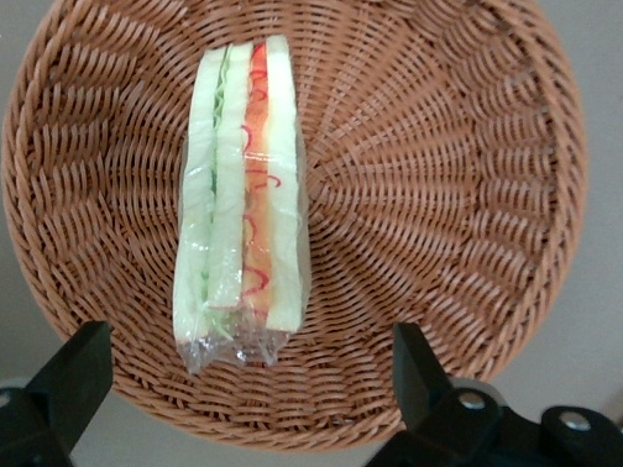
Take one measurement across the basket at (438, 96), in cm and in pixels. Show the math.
Real span ≈ 29.1 cm
Edge pixels: (3, 165), (585, 165)
Apparent span = 585 − 3 = 582 px
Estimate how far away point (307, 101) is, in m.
0.27
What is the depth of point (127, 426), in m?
0.33
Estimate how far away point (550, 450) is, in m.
0.09
